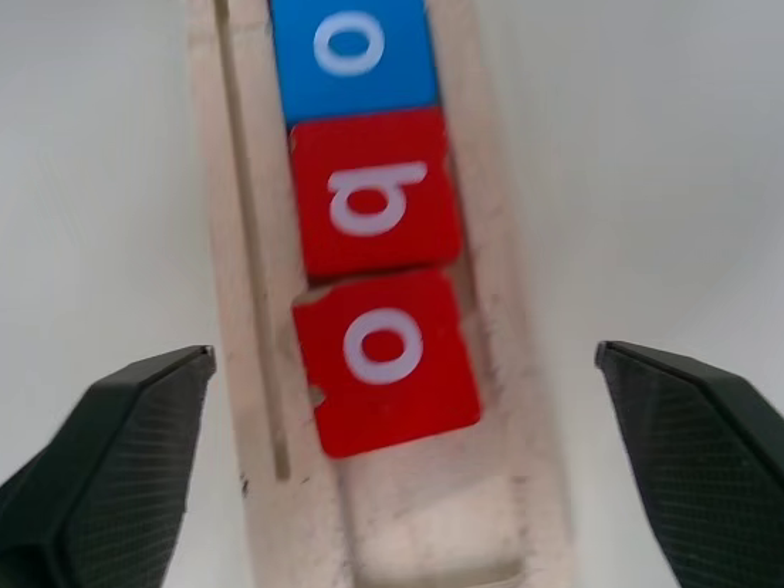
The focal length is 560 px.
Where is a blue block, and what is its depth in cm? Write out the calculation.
Pixel: (352, 33)
Opposite edges: (275, 53), (427, 32)
Span in the image = √((427 - 275)² + (53 - 32)²) = 153 px
Real span ≈ 3.1 cm
Depth = focal length × real span / span in the image = 560 × 3.1 / 153 = 11.3 cm
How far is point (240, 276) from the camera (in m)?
0.111
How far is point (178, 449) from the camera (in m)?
0.084
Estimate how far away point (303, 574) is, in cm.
10.2
